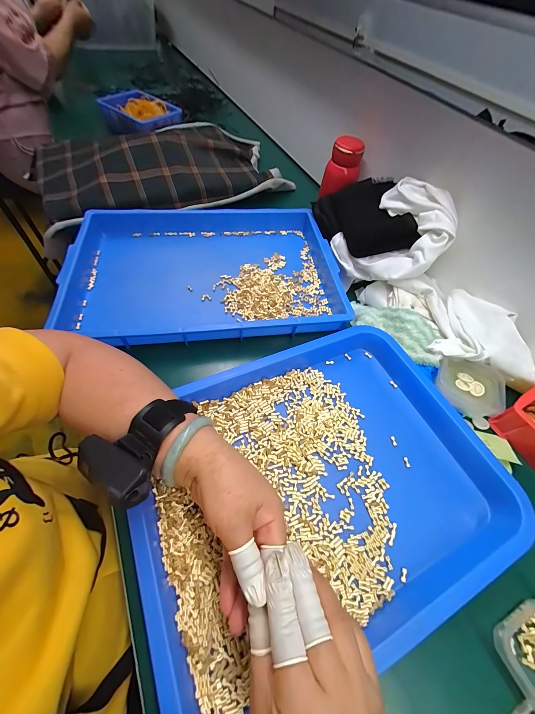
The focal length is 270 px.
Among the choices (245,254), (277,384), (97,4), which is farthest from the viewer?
(97,4)

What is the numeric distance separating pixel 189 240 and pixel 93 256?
0.567 ft

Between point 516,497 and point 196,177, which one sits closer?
point 516,497

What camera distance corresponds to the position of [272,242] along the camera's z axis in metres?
0.547

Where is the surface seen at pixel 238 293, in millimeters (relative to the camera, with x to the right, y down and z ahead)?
(-49, -105, 450)

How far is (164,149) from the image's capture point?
1.872 ft

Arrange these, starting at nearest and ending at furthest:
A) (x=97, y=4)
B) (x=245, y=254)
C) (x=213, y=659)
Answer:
(x=213, y=659) < (x=245, y=254) < (x=97, y=4)

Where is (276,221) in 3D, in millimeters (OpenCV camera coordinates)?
(19, -277, 553)

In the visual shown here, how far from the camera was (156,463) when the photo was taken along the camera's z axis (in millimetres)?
236

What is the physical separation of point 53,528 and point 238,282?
383 millimetres

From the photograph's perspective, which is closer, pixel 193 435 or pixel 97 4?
pixel 193 435

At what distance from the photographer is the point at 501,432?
35.7 cm

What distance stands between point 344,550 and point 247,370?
220 millimetres

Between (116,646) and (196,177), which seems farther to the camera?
(196,177)

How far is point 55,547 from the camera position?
0.229m

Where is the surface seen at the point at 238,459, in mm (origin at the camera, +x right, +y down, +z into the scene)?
(-25, 86, 227)

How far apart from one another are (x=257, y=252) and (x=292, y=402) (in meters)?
0.311

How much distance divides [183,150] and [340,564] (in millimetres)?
759

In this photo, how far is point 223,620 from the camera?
23.8 cm

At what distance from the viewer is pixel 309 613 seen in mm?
171

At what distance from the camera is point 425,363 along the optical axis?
1.233 feet

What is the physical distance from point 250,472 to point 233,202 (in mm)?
569

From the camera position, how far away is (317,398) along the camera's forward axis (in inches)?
14.44
